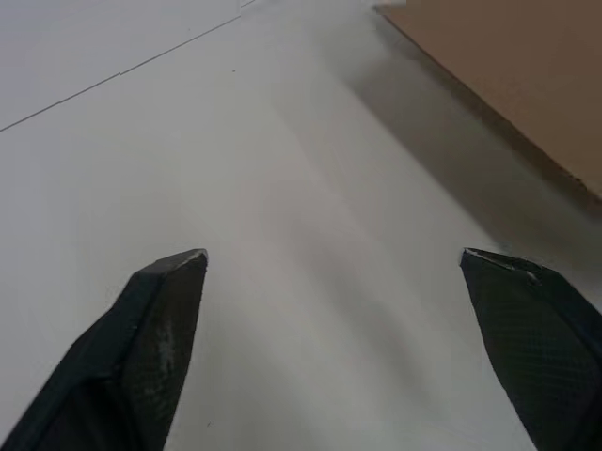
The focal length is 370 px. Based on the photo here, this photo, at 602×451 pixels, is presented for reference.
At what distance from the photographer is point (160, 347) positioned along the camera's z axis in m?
0.067

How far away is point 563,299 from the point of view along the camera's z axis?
0.218 feet

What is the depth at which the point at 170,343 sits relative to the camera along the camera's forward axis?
2.84 inches

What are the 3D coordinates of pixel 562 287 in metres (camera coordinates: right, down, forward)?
(0.049, 0.011, 0.069)

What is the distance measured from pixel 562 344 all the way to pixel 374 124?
177 mm

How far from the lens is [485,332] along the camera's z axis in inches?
3.53

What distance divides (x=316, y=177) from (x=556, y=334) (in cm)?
15.4

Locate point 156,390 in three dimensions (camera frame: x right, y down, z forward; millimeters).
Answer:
(-26, 29, 66)

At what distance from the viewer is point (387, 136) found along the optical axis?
21.5cm

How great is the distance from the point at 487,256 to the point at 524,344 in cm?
2.3

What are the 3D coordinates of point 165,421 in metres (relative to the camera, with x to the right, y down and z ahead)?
(-0.026, 0.037, 0.069)

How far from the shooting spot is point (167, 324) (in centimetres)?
7.1

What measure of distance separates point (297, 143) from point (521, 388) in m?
0.174

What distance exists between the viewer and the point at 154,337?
6.5 centimetres

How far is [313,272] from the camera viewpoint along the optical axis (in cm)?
17.4

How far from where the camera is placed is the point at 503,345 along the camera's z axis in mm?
81
